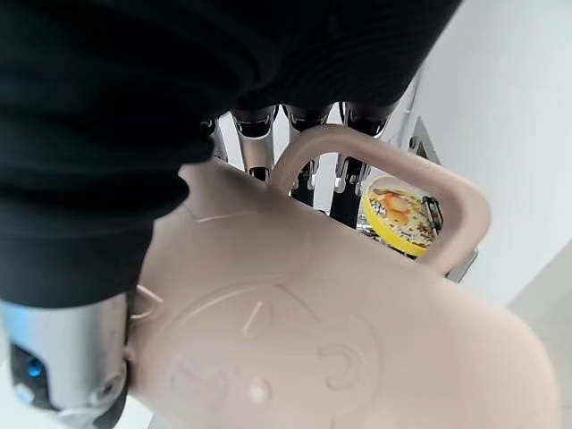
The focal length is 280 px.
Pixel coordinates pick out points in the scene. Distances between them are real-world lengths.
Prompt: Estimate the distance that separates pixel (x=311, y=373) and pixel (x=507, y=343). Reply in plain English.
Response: roughly 5.6 cm

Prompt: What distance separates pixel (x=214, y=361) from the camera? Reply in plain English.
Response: That's 8.0 cm.

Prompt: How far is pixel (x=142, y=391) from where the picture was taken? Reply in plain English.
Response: I'd estimate 8.1 cm.

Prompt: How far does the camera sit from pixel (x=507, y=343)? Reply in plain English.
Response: 7.9 cm.

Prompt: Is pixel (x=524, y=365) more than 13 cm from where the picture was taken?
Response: no

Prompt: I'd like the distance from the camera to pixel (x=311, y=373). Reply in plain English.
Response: It's roughly 7.7 cm from the lens.

